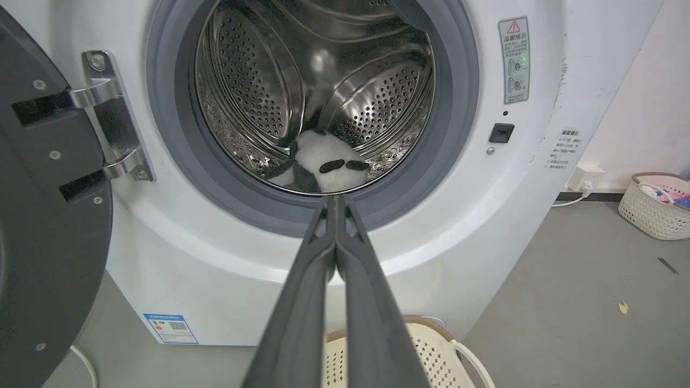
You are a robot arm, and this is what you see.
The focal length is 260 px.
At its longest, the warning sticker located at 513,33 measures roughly 3.2 inches.
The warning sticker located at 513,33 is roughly 1.0 inches across.
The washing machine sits 10.1 inches from the camera.
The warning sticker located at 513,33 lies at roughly 9.3 inches from the camera.
